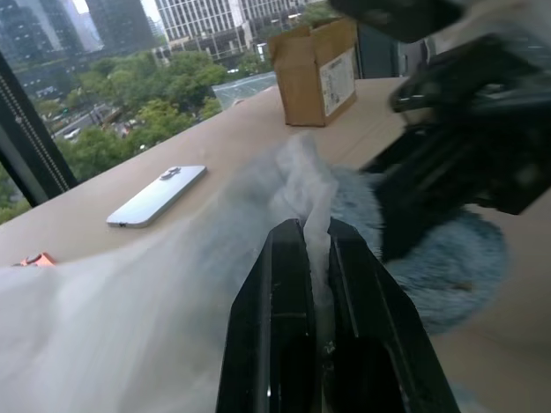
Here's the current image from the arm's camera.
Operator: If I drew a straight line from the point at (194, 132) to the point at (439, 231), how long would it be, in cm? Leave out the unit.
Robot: 63.5
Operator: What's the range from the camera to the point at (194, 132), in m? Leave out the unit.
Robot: 0.697
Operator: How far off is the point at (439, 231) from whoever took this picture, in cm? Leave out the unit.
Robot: 12.1
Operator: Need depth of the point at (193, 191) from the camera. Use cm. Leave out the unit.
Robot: 45.5
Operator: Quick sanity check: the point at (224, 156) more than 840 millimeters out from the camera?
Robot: No
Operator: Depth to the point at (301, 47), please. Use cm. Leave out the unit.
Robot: 48.8
